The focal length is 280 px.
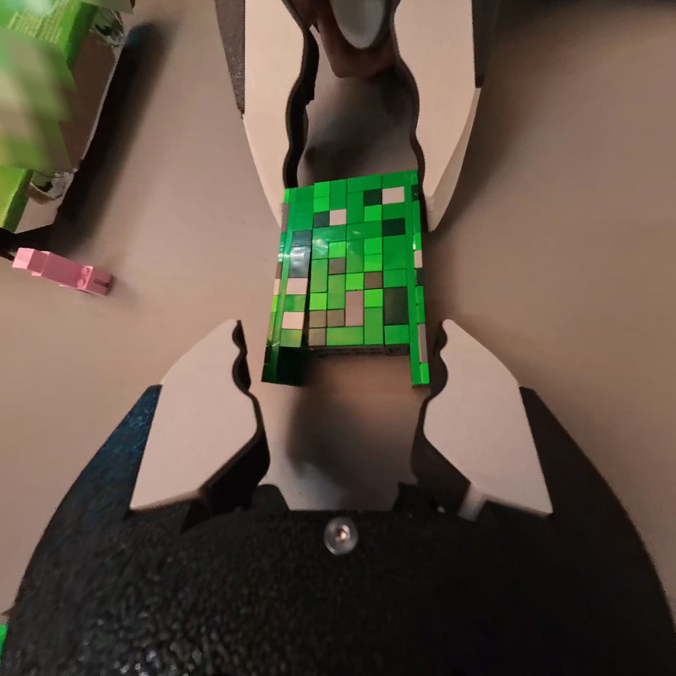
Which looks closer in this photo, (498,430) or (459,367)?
(498,430)

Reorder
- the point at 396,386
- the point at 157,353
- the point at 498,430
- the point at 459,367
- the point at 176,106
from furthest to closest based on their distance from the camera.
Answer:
the point at 176,106, the point at 157,353, the point at 396,386, the point at 459,367, the point at 498,430

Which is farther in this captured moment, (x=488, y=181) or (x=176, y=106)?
(x=176, y=106)

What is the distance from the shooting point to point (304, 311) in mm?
125

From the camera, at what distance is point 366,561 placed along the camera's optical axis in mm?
46

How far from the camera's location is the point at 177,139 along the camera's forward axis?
0.215 meters

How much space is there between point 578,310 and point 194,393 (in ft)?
0.534

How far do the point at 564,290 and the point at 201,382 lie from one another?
0.160 meters

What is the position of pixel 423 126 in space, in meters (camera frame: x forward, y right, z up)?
(0.118, 0.035, 0.088)

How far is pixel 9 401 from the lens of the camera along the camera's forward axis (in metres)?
0.197

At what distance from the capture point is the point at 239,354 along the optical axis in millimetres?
100

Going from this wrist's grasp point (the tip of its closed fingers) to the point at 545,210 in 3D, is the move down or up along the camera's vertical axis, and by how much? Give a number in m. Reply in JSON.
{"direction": "up", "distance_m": 0.056}

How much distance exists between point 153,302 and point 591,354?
0.244 metres

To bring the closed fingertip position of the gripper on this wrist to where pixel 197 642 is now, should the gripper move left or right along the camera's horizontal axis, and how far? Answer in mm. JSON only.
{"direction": "left", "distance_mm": 20}

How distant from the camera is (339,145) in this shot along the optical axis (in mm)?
181

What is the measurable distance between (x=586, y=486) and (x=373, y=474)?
89 mm

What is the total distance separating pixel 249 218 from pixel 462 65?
13.3cm

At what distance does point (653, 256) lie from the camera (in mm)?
128

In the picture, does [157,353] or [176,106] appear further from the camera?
[176,106]

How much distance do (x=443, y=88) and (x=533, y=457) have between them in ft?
0.439

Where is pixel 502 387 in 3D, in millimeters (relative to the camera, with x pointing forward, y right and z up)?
(87, 50, -15)

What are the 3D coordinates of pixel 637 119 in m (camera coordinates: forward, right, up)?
(0.142, 0.150, 0.109)

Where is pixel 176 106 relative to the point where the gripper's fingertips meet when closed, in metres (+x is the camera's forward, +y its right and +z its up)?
(0.080, -0.128, 0.174)

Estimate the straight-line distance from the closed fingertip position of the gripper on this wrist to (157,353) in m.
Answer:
0.121

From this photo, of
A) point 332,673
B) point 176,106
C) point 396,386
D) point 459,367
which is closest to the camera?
point 332,673

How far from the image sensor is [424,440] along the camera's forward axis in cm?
7.1

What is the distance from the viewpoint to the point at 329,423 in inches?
5.72
